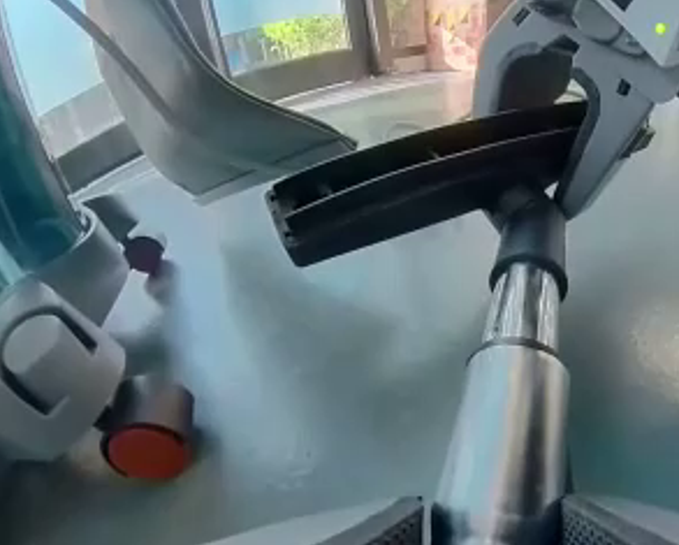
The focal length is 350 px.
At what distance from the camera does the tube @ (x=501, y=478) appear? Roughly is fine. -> 86 mm.
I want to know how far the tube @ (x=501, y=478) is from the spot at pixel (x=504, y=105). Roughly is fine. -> 212 mm.
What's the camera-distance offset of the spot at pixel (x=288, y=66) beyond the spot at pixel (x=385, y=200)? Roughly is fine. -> 1342 mm.
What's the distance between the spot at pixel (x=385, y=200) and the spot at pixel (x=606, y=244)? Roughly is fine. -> 187 mm.
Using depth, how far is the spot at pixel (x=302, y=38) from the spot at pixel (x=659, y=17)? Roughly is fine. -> 1695 mm.
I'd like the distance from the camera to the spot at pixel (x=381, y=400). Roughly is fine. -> 175 mm.
